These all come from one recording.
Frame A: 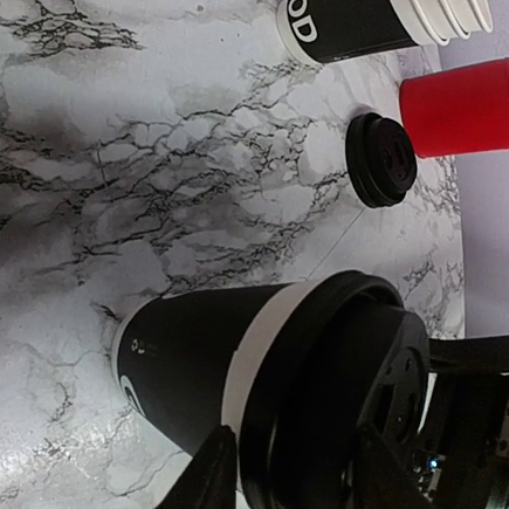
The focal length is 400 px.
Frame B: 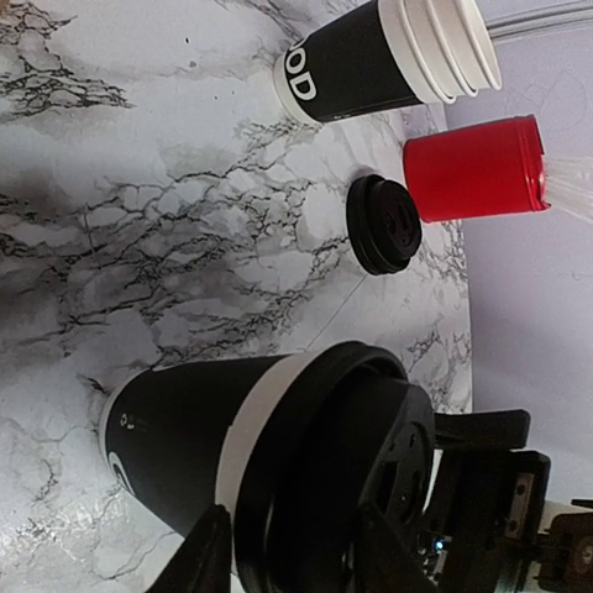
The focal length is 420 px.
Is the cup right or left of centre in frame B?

right

